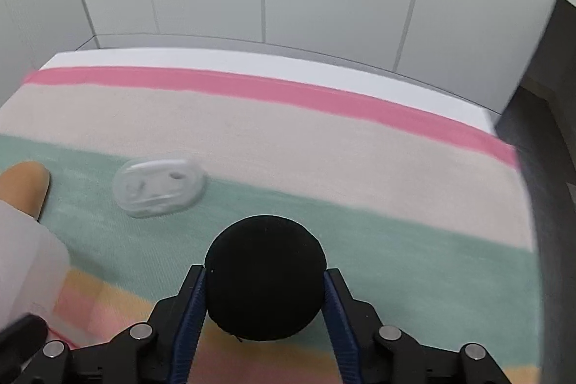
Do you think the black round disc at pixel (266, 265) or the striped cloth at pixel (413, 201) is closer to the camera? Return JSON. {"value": "black round disc"}
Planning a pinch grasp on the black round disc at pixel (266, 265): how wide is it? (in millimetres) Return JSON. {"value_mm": 46}
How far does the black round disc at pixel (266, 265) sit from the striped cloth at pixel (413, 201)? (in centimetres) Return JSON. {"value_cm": 11.6}
